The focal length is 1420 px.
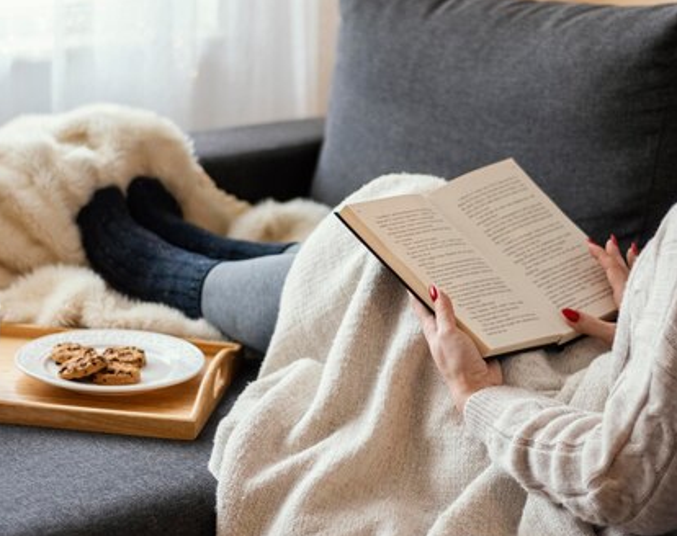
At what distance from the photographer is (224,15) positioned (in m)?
2.81

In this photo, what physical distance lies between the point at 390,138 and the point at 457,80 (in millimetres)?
158

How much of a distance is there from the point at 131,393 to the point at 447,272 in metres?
0.41

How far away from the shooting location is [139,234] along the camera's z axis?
2.15 m

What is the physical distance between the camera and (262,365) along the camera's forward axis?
1792mm

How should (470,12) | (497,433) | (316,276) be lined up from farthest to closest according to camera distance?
1. (470,12)
2. (316,276)
3. (497,433)

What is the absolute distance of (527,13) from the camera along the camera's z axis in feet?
7.12

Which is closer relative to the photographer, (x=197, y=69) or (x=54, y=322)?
(x=54, y=322)

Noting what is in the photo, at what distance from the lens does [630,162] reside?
1.94 metres

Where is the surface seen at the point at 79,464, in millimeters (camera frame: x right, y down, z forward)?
(-286, 218, 1564)

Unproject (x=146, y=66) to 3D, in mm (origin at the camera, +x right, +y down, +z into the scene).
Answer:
(-369, -388, 2702)

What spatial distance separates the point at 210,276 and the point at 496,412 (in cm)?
68

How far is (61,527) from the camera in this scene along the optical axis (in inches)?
56.9

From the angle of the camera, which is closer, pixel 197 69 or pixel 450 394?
pixel 450 394

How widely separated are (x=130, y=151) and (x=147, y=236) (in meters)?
0.19

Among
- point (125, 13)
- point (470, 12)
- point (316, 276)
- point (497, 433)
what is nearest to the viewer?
point (497, 433)

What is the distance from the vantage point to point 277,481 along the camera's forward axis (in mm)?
1521

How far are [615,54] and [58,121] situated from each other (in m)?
0.88

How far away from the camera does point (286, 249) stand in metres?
2.13

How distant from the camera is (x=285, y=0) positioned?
287 centimetres

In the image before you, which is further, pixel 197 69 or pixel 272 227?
pixel 197 69

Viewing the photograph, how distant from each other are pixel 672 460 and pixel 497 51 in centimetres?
102

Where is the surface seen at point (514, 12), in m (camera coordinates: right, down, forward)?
(0.27, -0.40, 2.19)
